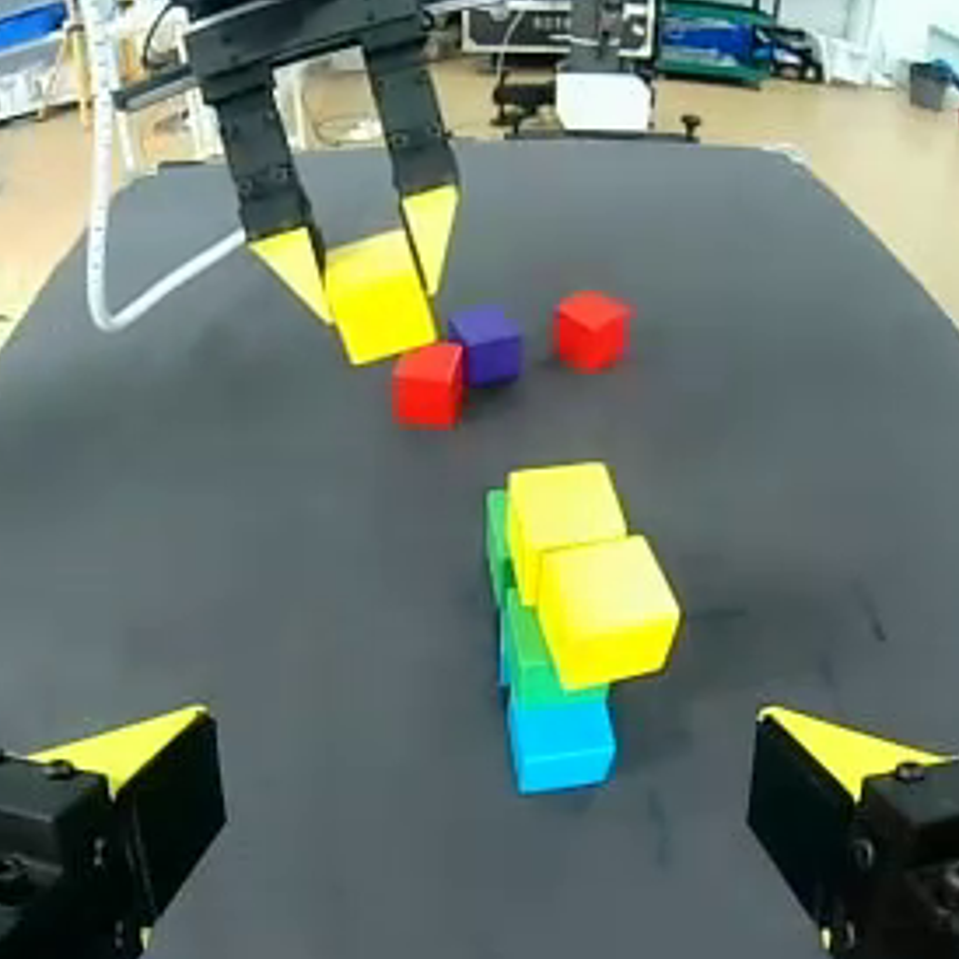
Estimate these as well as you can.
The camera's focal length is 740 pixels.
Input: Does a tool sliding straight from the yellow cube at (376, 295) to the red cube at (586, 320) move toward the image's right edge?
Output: yes
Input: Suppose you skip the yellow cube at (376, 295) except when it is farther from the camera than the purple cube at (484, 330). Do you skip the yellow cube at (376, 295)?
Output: yes
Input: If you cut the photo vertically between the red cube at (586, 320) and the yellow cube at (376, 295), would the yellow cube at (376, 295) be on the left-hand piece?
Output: yes
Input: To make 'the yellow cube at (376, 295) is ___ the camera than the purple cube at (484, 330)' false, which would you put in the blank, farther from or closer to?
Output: farther from
